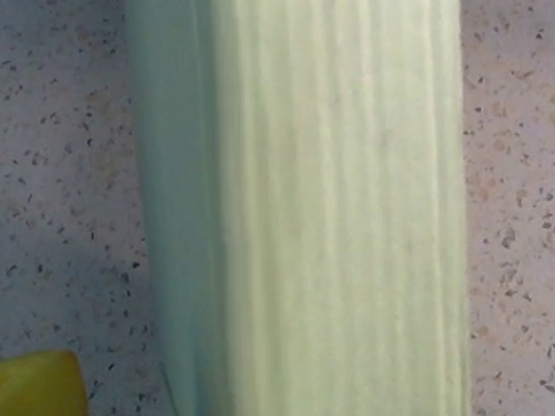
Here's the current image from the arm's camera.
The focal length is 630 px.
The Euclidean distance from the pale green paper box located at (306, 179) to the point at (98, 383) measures 0.16m.
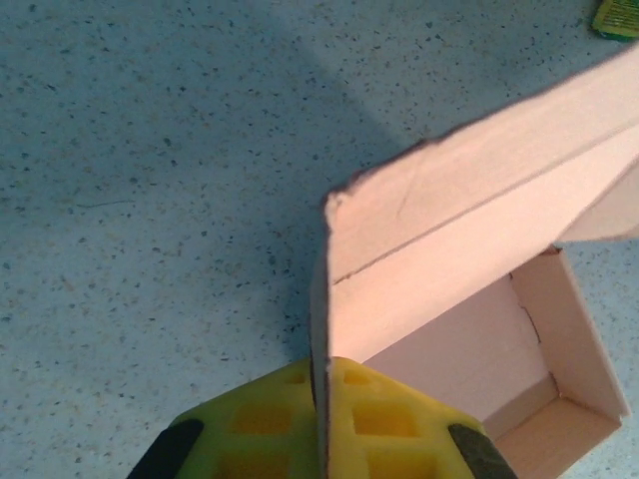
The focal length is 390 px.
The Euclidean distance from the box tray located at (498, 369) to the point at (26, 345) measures 0.26m.
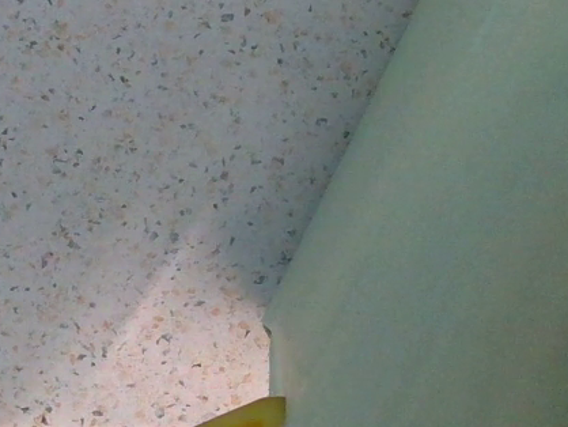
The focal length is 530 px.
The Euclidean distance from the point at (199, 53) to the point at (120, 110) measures 0.04m.
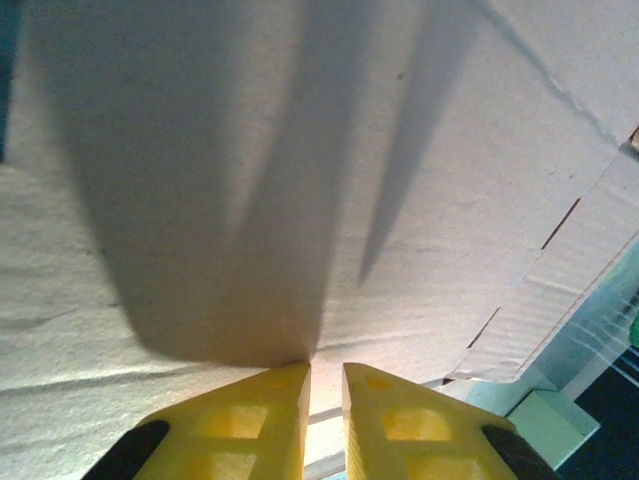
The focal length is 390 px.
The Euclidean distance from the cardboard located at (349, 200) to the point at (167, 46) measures 0.04m.
